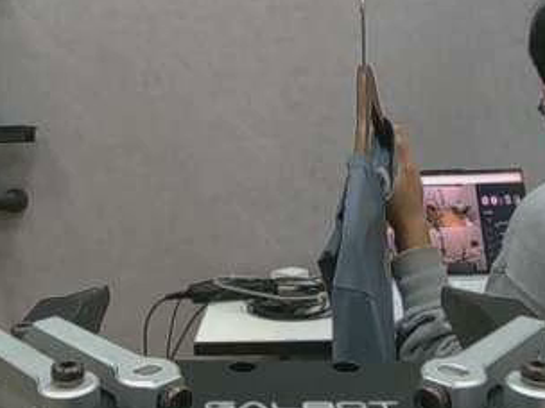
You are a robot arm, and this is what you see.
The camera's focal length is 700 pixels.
| sensor-to-spot at column 454, row 24 distance | 168 centimeters |
| estimated depth of the spot at column 432, row 33 | 168 centimeters |
| the spot at column 126, row 314 depth value | 175 centimeters |
